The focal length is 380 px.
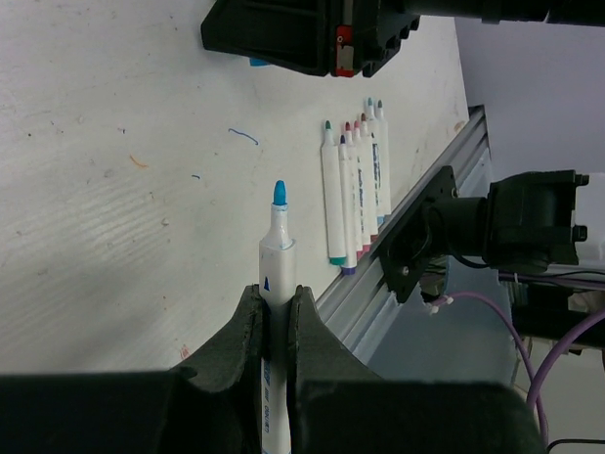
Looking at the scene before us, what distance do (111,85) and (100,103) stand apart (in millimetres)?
11

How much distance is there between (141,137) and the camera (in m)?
0.186

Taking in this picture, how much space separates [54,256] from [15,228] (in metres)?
0.018

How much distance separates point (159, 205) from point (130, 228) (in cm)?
1.9

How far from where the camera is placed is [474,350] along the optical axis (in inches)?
23.27

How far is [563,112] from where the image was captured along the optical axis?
21.64 inches

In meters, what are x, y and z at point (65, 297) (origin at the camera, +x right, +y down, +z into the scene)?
(-0.100, 0.030, 0.161)

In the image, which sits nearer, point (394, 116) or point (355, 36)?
point (355, 36)

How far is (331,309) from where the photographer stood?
0.303 m

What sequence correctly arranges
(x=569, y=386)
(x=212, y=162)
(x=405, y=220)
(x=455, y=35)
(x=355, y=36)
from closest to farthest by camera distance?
(x=355, y=36)
(x=212, y=162)
(x=405, y=220)
(x=455, y=35)
(x=569, y=386)

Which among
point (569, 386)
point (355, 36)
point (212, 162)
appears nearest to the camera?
point (355, 36)

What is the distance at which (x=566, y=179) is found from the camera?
1.053 feet

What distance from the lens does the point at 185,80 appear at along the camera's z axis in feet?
0.667

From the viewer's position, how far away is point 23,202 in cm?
15.0

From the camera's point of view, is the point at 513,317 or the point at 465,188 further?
the point at 513,317

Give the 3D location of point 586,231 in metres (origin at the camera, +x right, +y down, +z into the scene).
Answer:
(0.231, 0.004, 0.301)

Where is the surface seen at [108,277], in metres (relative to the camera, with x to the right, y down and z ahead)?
(-0.089, 0.023, 0.175)

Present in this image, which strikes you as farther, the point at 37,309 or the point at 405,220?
the point at 405,220

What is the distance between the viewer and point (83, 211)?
16.6cm

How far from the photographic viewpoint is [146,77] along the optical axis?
187 mm

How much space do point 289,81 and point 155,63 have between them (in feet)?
0.332

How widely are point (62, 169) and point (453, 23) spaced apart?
21.33 inches

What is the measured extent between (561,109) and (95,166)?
2.049 ft
